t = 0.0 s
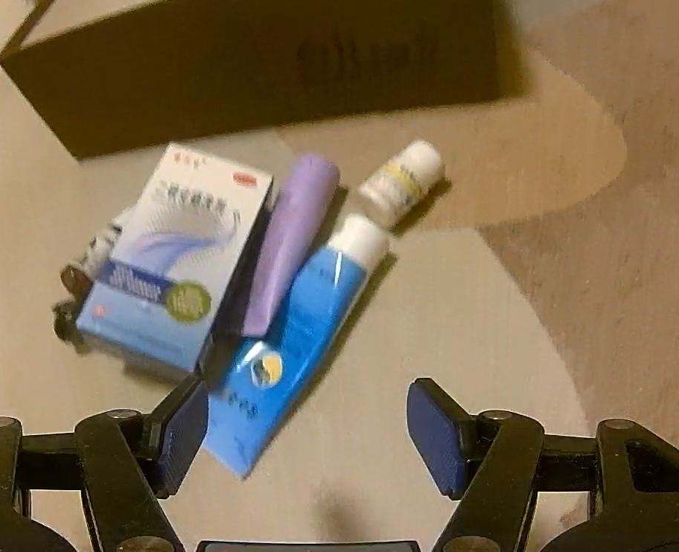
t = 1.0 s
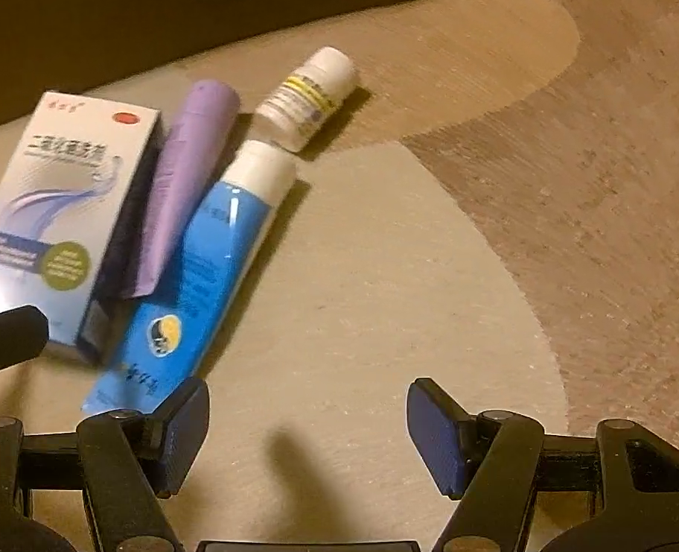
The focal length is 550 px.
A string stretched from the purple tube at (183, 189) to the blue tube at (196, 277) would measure 41 millimetres.
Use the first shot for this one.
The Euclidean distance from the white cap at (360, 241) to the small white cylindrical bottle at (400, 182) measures 41 millimetres.
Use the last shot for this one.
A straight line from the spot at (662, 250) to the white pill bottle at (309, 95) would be 161 millimetres long.
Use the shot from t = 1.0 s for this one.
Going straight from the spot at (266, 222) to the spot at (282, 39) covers 130 millimetres.
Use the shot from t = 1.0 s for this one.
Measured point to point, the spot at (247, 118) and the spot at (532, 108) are 140 millimetres apart.
